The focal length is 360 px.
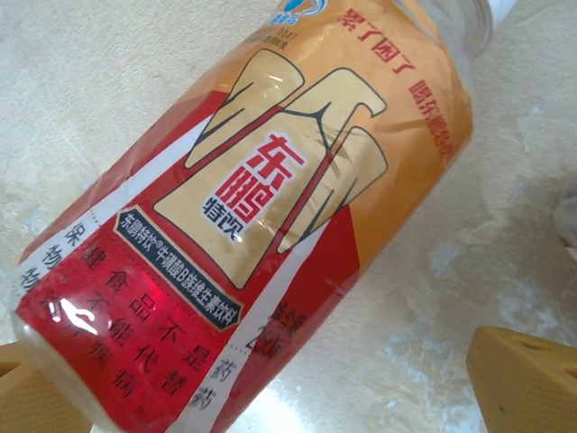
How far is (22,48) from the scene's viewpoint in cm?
14.5

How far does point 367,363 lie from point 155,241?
9.0cm

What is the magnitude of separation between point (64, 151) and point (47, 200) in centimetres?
2.2

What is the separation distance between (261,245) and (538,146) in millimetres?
96

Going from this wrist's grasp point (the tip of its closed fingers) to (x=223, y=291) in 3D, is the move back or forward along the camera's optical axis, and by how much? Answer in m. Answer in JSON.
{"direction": "back", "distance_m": 0.033}

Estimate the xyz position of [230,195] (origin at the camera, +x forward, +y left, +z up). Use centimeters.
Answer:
(6.2, 1.0, 0.3)

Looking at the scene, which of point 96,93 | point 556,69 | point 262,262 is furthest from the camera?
point 96,93

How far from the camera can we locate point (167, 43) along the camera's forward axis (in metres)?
0.13

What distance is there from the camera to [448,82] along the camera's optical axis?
0.07m

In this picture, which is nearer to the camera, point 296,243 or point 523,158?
point 296,243

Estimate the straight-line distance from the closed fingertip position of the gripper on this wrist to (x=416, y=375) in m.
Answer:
0.05

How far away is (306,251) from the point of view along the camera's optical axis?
0.212ft

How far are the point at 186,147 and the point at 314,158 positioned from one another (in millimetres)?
23

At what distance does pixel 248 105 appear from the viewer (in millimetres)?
65

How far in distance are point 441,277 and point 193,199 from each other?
0.286 ft

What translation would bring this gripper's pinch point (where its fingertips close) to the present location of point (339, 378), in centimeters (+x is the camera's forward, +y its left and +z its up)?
(2.8, -1.8, -2.3)

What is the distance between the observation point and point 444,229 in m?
0.11

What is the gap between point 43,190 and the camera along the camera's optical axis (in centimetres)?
14.5

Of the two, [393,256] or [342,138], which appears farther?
[393,256]

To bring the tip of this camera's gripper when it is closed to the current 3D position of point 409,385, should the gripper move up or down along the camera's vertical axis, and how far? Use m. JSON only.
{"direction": "down", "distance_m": 0.023}

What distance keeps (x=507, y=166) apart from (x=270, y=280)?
8.9 centimetres

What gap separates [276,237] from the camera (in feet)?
0.21

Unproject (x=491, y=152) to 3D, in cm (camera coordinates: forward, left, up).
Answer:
(11.0, -6.4, 1.9)

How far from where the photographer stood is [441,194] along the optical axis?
0.372 feet

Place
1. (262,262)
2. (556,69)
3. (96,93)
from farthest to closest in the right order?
(96,93), (556,69), (262,262)

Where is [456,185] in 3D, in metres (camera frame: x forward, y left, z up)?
(0.112, -0.054, 0.009)
